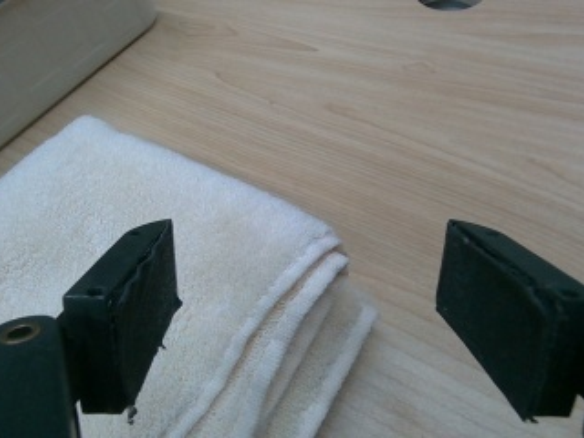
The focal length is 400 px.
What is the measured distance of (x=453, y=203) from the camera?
7.60 inches

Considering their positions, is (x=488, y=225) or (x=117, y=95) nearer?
(x=488, y=225)

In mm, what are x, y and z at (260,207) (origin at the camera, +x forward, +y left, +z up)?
(138, 11, 4)

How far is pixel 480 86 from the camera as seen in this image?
9.44 inches

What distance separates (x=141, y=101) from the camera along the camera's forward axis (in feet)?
0.88

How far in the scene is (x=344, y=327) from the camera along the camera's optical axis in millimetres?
141

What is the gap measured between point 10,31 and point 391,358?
10.87 inches

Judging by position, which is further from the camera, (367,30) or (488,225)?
(367,30)

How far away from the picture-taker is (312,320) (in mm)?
129

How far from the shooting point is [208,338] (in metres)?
0.12

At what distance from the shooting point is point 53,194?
5.83 inches

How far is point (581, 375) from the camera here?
0.221 feet

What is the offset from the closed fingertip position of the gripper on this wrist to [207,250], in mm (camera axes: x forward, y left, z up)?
(21, 32, -2)

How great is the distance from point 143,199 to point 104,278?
83mm

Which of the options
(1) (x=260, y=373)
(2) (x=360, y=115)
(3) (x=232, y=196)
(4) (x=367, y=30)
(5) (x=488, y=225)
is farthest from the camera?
(4) (x=367, y=30)

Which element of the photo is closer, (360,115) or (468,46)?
(360,115)

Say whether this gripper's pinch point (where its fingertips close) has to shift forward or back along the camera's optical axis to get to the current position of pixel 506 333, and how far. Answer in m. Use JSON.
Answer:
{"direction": "back", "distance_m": 0.037}

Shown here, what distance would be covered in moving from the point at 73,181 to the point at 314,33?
0.701 feet

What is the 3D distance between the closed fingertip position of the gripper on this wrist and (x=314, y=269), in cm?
1.6

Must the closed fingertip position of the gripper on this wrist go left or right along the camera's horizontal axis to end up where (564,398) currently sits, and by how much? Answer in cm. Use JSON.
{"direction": "right", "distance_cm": 4.3}

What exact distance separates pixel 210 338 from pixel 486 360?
0.08 metres

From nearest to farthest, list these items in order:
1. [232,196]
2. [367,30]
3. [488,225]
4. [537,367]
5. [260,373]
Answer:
[537,367], [260,373], [232,196], [488,225], [367,30]

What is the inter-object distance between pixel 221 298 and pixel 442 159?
0.14 m

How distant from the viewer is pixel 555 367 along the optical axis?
67mm

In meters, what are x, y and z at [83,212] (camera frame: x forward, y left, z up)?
(0.146, 0.079, 0.002)

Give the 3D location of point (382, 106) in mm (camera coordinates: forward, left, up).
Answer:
(238, -53, 67)
